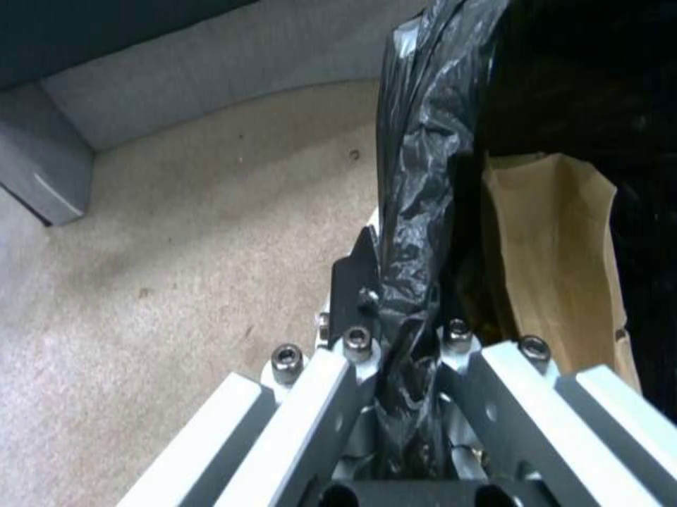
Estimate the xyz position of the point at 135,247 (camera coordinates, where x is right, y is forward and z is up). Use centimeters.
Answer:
(-31.7, 53.0, 1.1)

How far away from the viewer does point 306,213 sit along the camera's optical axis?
51.3cm

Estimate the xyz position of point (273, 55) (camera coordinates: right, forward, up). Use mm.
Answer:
(-109, 576, 256)

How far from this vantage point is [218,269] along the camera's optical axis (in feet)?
1.623

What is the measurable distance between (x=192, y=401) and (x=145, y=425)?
0.062m

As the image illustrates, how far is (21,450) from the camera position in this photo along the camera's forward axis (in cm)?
43.0

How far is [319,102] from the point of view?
2.000 ft

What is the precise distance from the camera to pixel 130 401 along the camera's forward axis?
436 millimetres

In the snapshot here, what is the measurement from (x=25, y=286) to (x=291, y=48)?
0.509 m

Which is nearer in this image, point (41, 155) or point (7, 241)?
point (41, 155)

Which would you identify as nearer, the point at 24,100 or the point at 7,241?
the point at 24,100

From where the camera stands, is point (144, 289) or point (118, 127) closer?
point (144, 289)

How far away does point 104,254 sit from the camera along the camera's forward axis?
533 mm

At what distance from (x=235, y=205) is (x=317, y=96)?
216mm

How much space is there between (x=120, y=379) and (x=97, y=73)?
0.370 m

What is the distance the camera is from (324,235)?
1.620 ft

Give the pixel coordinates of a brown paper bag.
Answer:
(556,247)

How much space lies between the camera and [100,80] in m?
0.549
